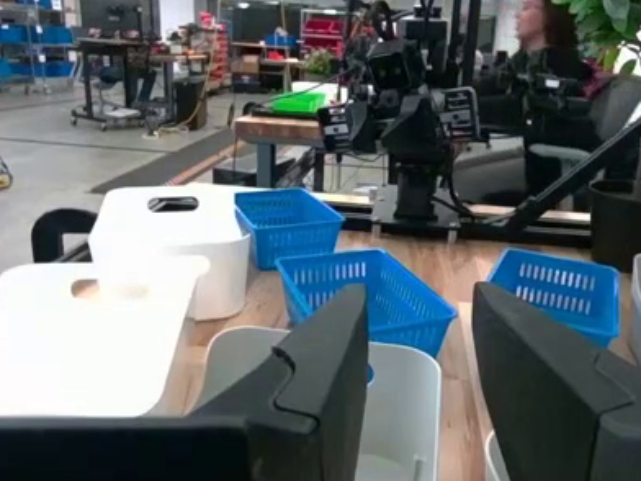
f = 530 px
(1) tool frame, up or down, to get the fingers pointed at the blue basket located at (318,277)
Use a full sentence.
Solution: In the gripper's frame, the vertical direction toward the blue basket located at (318,277) is down.
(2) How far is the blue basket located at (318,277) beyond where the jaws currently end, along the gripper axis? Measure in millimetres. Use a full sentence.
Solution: The fingertips would come level with the blue basket located at (318,277) after a forward move of 368 mm.
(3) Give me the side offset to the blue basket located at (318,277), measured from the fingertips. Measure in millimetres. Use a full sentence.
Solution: The left/right displacement of the blue basket located at (318,277) relative to the tool tip is 70 mm to the left.
